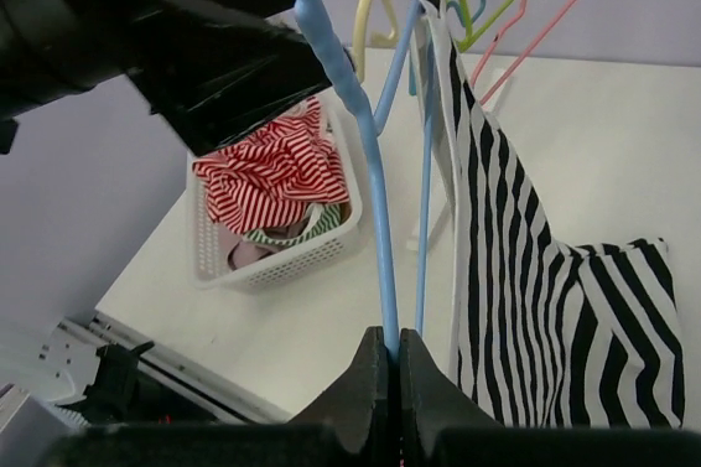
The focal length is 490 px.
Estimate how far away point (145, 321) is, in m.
0.794
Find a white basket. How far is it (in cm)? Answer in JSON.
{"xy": [304, 258], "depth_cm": 66.9}
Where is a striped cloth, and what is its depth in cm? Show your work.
Pixel: (263, 181)
Edge pixels: (206, 201), (334, 147)
Apparent size = √((334 - 206)² + (201 - 147)²) = 139 px
Physical size ≈ 20.5 cm
Distance from the camera = focal length × physical size / apparent size = 490 × 20.5 / 139 = 72.3 cm
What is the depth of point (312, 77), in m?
0.226
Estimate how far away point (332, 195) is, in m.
0.684
